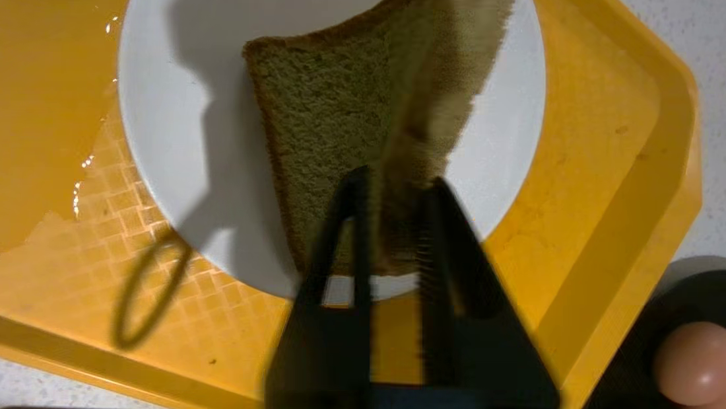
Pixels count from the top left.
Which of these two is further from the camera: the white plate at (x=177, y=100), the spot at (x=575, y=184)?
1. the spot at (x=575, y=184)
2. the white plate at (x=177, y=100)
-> 1
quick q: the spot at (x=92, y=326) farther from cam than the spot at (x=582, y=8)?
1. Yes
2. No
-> 2
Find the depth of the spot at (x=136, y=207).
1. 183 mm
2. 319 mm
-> 1
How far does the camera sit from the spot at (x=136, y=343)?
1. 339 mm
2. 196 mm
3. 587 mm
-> 2
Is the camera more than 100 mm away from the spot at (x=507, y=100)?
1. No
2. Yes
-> 2
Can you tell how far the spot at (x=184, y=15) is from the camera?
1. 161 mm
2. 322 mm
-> 1
